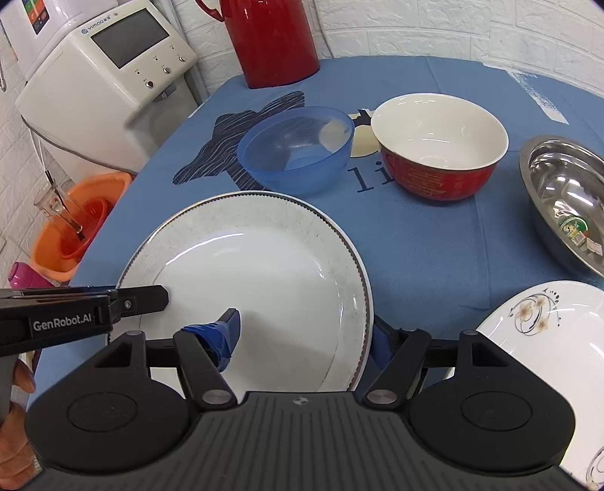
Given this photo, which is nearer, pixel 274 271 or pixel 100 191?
pixel 274 271

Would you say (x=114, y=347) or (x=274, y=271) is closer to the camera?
(x=114, y=347)

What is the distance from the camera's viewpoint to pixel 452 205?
7.84 inches

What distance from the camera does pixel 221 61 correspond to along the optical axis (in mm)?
508

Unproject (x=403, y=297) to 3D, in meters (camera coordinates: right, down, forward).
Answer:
(0.064, 0.032, 0.169)

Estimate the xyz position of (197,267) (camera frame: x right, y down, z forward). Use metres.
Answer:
(-0.069, 0.014, 0.178)

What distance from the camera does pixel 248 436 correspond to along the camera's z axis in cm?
4.4

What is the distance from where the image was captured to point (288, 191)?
23.0cm

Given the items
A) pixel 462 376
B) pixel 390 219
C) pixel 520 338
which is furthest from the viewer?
pixel 390 219

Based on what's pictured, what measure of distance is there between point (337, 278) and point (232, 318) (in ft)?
0.192

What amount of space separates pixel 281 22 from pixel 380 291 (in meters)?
0.422

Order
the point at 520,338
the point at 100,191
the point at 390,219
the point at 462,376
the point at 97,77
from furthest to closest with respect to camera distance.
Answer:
the point at 100,191, the point at 97,77, the point at 390,219, the point at 520,338, the point at 462,376

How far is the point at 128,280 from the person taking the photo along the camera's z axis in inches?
6.46

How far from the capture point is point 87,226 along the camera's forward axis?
20.59 inches

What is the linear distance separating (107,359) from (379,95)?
38.3 cm

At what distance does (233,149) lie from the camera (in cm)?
31.6

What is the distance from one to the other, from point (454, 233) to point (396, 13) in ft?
1.435

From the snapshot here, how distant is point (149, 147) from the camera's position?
48.6 cm

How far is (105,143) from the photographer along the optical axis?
17.96 inches

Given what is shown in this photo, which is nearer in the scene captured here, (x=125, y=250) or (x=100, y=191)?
(x=125, y=250)

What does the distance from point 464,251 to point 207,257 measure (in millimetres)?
177

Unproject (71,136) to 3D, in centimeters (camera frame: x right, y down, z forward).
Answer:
(-52.6, -25.0, 44.5)

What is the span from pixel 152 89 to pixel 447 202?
494 mm
